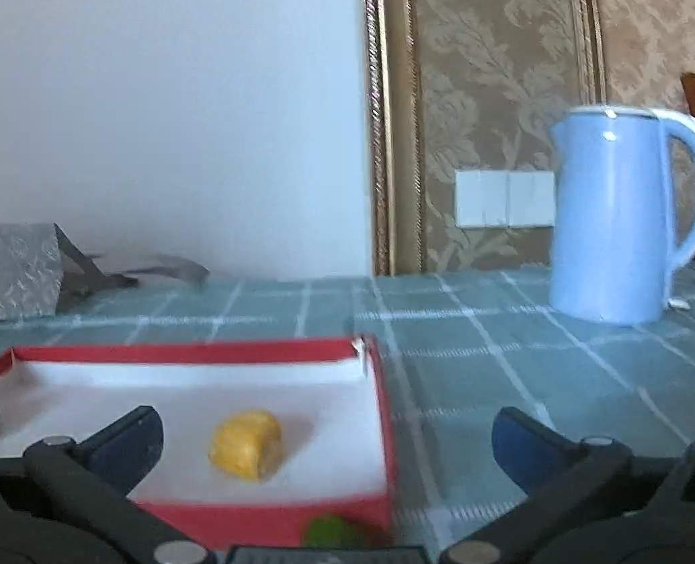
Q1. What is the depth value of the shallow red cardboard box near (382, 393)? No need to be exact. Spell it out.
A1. Three hundred two millimetres.

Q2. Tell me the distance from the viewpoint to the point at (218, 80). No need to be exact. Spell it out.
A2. Seven hundred ninety-four millimetres.

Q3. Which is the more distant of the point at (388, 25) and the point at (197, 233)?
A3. The point at (197, 233).

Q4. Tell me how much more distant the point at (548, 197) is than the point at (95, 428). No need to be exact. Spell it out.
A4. Four hundred sixty-nine millimetres.

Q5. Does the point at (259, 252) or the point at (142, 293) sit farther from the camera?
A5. The point at (259, 252).

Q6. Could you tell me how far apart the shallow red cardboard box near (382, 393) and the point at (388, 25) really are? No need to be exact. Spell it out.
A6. Six hundred eight millimetres.

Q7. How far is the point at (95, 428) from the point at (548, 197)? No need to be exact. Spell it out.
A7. Seven hundred thirty-five millimetres.

